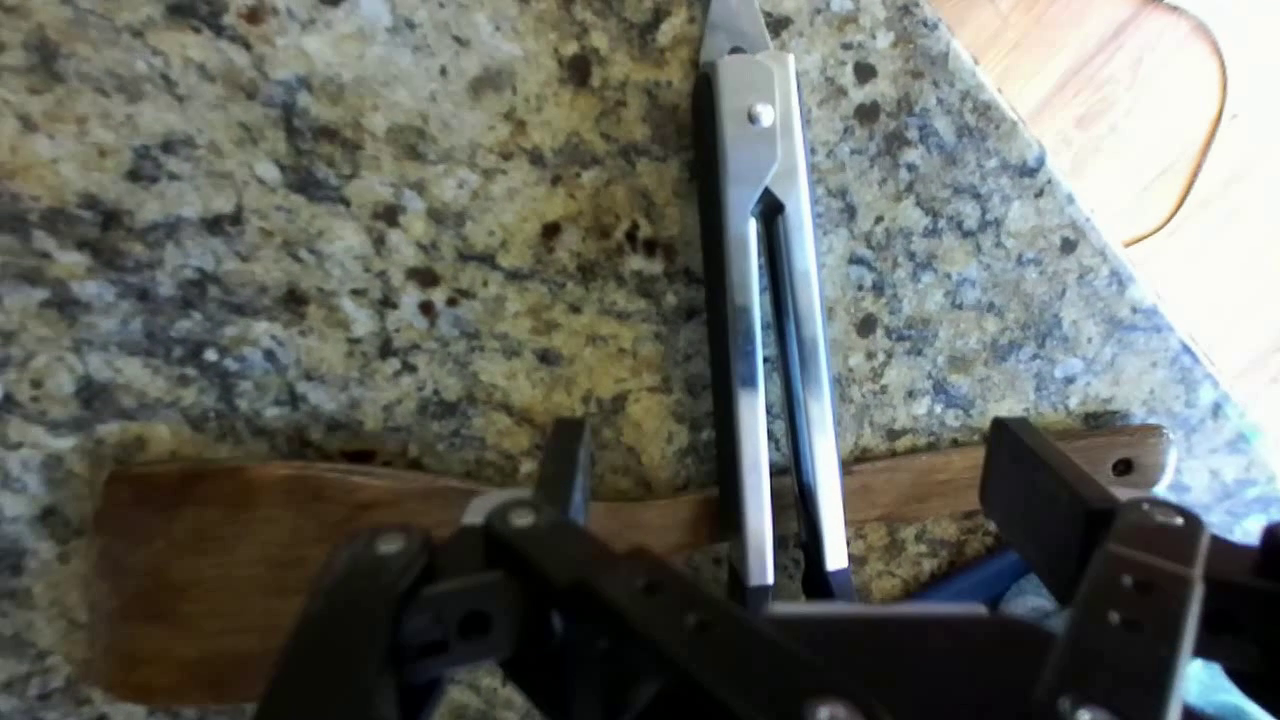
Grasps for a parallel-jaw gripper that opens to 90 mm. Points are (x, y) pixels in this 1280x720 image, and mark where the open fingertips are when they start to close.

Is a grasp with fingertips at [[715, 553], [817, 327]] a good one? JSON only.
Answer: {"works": false, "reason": "too_narrow"}

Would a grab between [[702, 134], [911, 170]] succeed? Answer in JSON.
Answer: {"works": false, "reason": "off_balance"}

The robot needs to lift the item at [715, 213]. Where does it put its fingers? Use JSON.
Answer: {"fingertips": [[657, 333], [852, 365]]}

